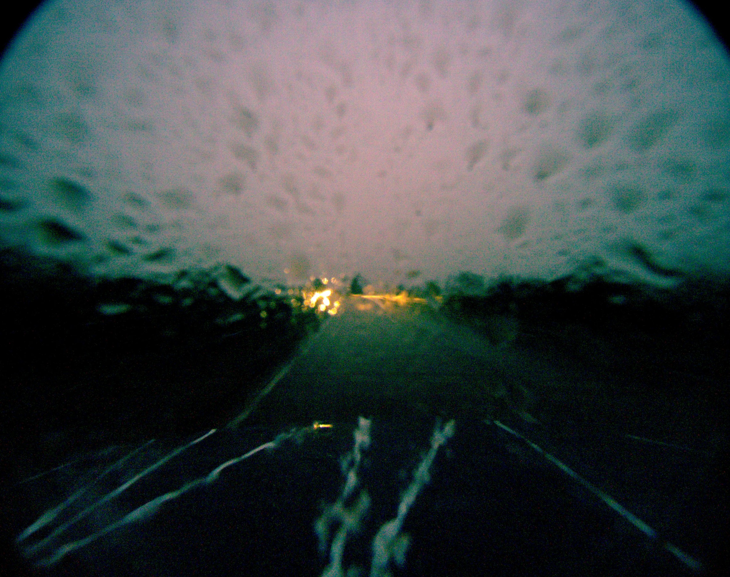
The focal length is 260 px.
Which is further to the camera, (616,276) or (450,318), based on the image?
(616,276)

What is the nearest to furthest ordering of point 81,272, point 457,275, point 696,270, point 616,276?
1. point 81,272
2. point 696,270
3. point 616,276
4. point 457,275

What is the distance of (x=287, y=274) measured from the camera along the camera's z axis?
9818mm

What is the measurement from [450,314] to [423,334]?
6528 millimetres

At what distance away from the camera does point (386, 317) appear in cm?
1566

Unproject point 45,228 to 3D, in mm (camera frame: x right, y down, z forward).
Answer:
(-18650, -3620, 14910)

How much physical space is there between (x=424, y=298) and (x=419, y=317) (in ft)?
40.6

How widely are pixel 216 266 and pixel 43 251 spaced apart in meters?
47.4

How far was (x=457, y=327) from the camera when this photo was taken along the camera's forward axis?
406 inches

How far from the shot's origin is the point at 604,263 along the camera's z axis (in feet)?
88.4

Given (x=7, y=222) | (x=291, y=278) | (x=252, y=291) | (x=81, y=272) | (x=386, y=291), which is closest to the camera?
(x=291, y=278)

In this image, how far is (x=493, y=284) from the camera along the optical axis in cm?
6318

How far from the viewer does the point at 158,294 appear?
2036 centimetres

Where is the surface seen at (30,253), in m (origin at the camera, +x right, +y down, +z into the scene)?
(-19.07, -2.17, 14.55)

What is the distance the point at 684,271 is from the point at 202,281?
3407 inches

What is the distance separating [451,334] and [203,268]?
223 ft

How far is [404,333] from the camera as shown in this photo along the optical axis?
9.65 metres

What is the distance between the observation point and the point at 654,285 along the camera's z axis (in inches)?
886

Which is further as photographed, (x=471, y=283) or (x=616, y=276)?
(x=471, y=283)

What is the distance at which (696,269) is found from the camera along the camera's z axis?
21.3 metres

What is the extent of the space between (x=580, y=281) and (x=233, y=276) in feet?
216

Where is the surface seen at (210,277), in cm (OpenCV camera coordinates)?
(-3553, -305, 5832)

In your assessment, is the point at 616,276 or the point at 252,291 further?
the point at 252,291
